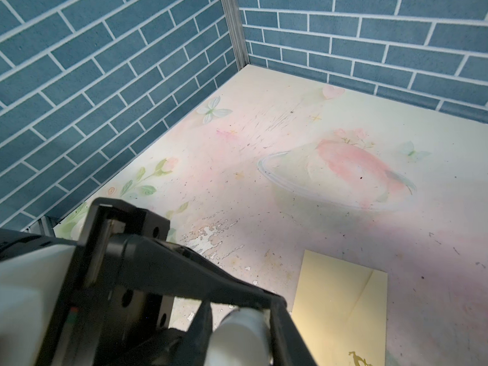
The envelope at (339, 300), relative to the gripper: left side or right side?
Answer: Right
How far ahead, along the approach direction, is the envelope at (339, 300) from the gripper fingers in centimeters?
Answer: 13.0 cm
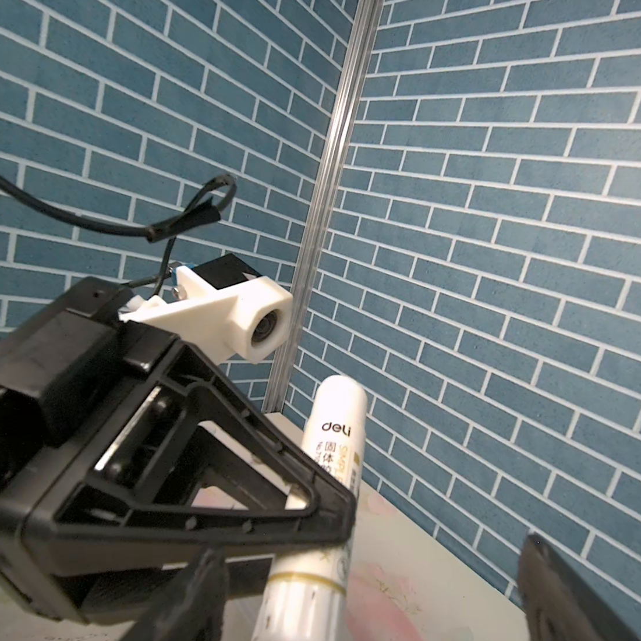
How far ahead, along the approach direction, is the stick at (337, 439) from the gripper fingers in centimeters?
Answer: 5.4 cm
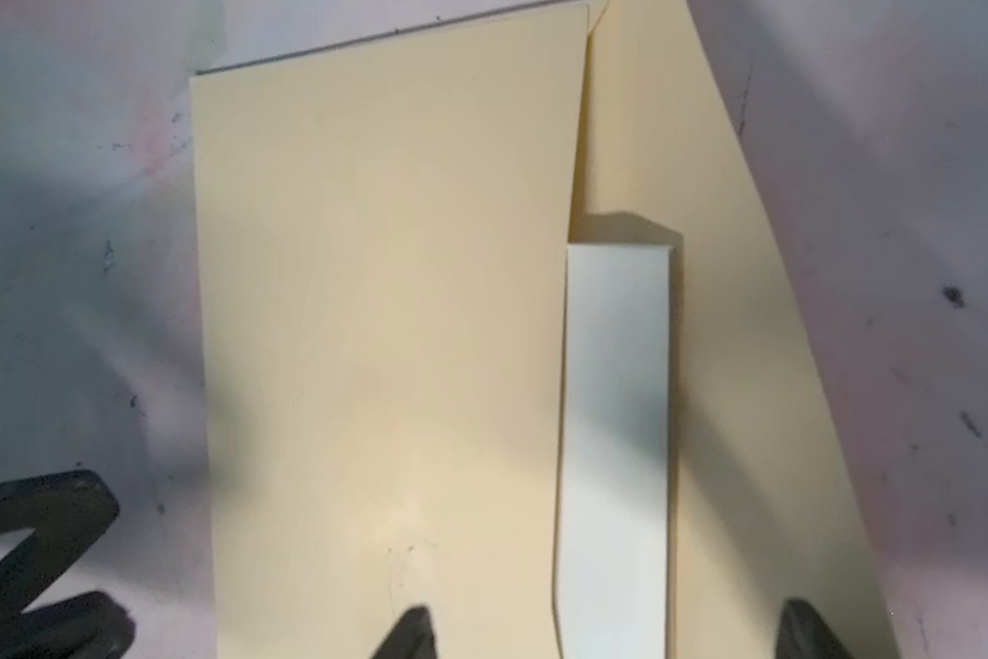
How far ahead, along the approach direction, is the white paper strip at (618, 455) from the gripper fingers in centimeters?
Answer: 3.8 cm
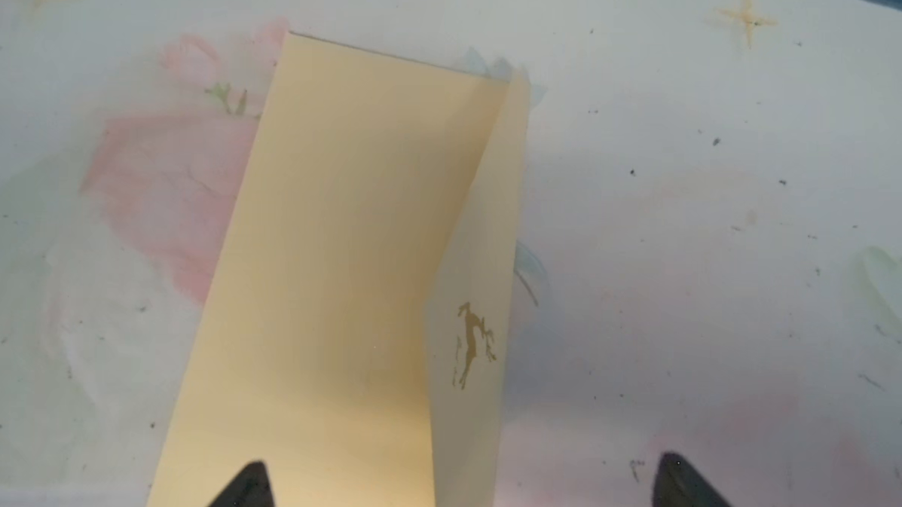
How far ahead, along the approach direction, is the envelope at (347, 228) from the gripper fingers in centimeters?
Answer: 11.2 cm
